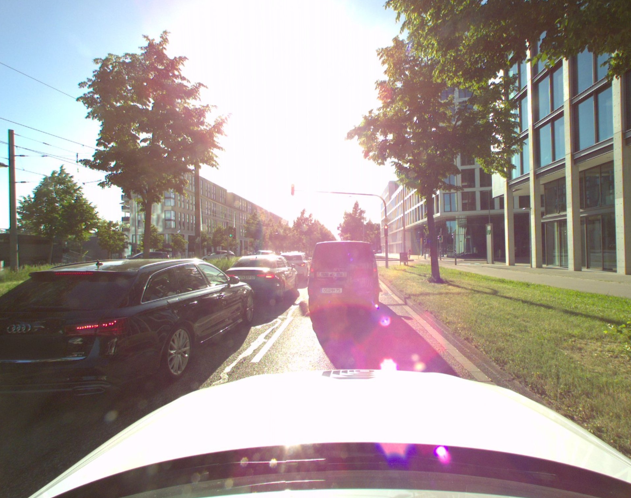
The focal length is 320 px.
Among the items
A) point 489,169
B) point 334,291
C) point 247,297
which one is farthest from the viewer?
point 489,169

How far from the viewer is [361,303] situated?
7614mm

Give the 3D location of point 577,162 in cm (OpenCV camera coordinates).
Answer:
(1659, -534, 1870)

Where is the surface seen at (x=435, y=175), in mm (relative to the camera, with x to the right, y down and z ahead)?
(5009, -2992, 12821)

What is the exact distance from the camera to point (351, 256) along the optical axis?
7.54m

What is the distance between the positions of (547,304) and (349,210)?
63.3 m

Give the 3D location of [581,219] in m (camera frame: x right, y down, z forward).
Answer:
(16.99, -1.87, 18.82)

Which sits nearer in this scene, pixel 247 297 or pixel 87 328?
pixel 87 328

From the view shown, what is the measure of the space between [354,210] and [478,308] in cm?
6240

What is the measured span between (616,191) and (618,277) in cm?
490

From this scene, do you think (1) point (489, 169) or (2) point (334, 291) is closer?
(2) point (334, 291)

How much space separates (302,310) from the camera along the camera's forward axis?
8.17 meters

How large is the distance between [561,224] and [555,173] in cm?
418

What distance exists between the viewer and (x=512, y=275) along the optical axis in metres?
17.9

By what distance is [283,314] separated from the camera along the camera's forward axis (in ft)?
25.6

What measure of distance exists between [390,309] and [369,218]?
62.3m

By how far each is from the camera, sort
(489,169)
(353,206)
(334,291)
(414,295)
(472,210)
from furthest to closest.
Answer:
(353,206) → (472,210) → (489,169) → (414,295) → (334,291)

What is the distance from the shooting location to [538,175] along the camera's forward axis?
75.2 ft

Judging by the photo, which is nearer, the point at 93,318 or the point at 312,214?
the point at 93,318

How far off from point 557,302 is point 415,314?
3.66m

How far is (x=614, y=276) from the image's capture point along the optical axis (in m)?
14.5

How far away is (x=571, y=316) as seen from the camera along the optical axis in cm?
609

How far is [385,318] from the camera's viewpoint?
699 centimetres
